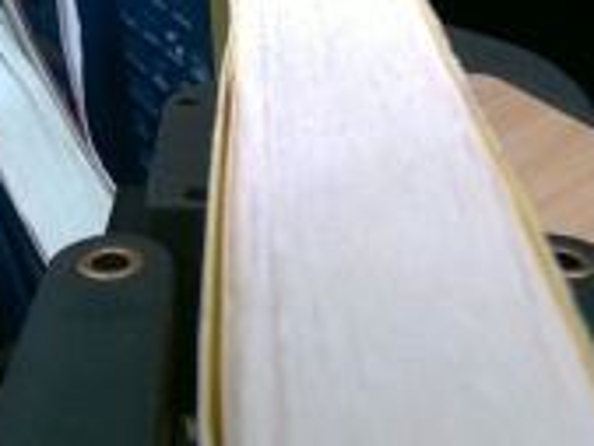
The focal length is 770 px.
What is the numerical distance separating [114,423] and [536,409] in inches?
1.29

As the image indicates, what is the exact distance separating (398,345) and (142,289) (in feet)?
0.09

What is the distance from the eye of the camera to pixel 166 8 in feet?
0.85

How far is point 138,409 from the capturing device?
0.06 m

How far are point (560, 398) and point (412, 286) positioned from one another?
0.01m

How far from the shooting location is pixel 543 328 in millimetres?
67

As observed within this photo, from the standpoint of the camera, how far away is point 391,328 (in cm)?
6.7

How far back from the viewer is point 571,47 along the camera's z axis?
1381 mm

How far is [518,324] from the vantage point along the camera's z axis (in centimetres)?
6.7

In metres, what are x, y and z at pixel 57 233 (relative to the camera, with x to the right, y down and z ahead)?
(-0.046, 0.002, 0.145)

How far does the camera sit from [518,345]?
6.6 centimetres

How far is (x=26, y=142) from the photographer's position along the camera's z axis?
0.17 meters

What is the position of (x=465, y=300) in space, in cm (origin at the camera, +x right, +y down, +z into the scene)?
(1.5, 0.7, 6.9)

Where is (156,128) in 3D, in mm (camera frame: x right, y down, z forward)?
(-59, -40, 314)

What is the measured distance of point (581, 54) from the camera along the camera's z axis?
53.77 inches
